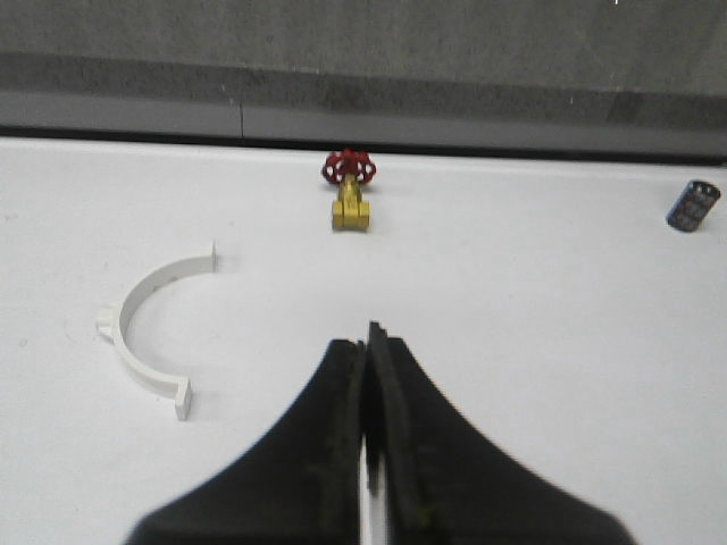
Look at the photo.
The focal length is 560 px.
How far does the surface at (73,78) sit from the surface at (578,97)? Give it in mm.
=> 486 mm or so.
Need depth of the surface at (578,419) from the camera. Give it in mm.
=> I'd say 392 mm.
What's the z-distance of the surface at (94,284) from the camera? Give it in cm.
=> I'd say 43.8 cm.
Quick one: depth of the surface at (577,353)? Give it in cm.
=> It's 43.2 cm away.
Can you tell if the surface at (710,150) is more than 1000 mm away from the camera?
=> No
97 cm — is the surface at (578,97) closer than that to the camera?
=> Yes
